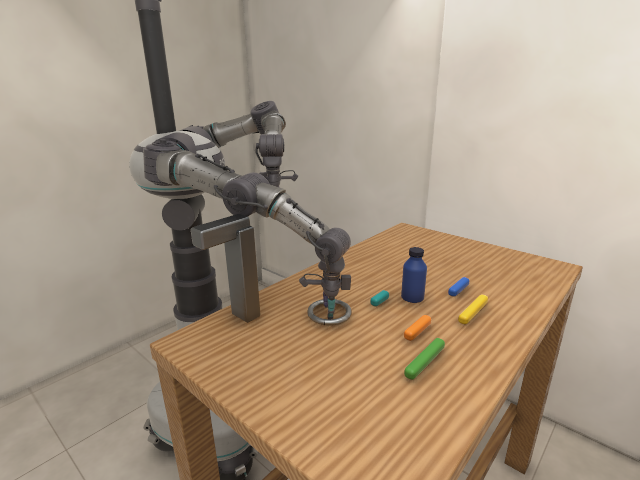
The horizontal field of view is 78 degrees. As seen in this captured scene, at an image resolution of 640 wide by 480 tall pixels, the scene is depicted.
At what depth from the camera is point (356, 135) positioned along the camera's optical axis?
1.90 meters

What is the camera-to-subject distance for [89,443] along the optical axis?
4.994ft

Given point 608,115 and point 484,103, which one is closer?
point 608,115

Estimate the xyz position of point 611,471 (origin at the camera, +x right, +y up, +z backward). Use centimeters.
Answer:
(102.2, -81.1, -139.0)

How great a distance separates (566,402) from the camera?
1.54m

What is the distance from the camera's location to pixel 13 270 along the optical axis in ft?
5.44

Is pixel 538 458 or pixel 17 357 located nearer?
pixel 538 458

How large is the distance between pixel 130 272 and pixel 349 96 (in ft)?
4.62

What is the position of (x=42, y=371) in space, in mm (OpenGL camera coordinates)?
(-1286, -609, -1837)

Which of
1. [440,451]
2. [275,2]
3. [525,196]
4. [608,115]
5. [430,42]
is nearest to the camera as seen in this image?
[440,451]

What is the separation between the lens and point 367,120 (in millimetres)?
1835

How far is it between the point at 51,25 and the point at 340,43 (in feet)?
3.86

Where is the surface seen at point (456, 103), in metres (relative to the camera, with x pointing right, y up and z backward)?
(0.514, 0.514, -1.495)

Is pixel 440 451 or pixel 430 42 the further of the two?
pixel 430 42

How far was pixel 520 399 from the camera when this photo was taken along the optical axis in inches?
51.53

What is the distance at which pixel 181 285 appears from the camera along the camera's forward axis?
1.20 meters

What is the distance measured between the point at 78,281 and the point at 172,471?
985 mm

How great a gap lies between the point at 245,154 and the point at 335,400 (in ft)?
6.45

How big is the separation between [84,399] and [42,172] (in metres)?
0.99

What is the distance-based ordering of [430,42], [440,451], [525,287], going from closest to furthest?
[440,451] < [525,287] < [430,42]

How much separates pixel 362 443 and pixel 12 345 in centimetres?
180.5

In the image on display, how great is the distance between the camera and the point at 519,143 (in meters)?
1.39

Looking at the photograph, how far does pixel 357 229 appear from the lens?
6.770 feet
